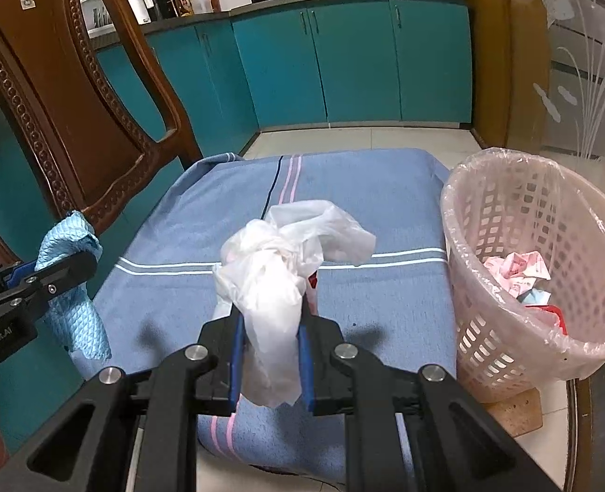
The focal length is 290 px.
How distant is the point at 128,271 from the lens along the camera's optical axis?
0.331 metres

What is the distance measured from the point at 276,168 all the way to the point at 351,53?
1168mm

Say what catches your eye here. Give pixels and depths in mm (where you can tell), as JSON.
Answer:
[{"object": "bunched white plastic bag", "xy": [280, 276], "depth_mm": 106}, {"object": "bag-lined white basket", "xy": [604, 276]}]

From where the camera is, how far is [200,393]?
0.065 m

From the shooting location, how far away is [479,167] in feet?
0.936

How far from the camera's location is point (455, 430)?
49mm

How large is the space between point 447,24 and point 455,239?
1.432m

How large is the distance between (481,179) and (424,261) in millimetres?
136

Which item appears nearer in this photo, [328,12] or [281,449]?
[281,449]

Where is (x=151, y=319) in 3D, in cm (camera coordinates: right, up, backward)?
(-15.9, -8.1, -27.3)

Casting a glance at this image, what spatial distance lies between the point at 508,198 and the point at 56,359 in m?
0.983

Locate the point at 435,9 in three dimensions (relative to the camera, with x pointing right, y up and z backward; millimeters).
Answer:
(688, 1104, -929)

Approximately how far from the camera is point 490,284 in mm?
178

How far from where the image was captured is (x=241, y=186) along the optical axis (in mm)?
436

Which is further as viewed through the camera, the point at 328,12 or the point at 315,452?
the point at 328,12

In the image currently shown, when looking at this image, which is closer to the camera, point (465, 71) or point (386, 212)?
point (386, 212)

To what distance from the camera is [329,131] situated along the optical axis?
1.534m

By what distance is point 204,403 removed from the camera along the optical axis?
6.3cm
